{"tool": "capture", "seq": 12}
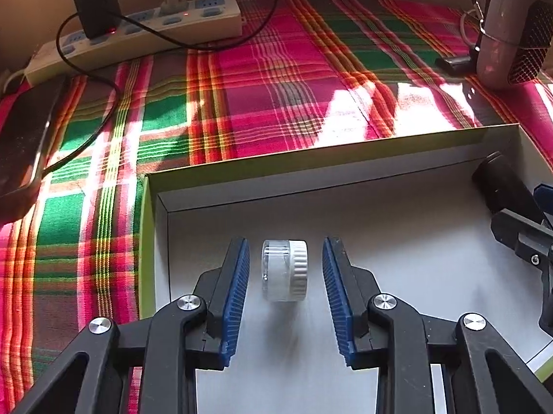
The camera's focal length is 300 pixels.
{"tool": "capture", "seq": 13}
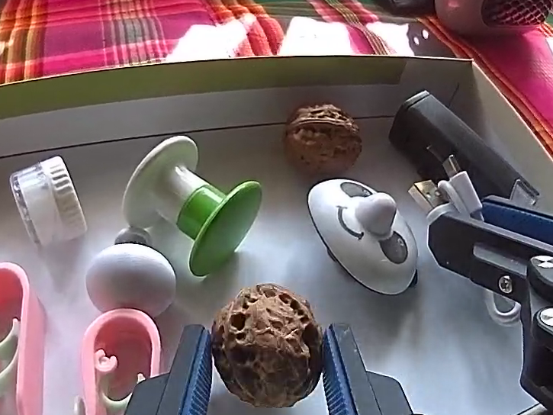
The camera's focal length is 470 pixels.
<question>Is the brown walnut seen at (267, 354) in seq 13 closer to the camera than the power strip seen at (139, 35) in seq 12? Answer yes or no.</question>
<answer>Yes</answer>
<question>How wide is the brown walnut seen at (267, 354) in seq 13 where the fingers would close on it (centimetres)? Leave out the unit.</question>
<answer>2.8</answer>
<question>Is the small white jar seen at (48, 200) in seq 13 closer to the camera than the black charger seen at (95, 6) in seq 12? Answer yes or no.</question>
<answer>Yes</answer>
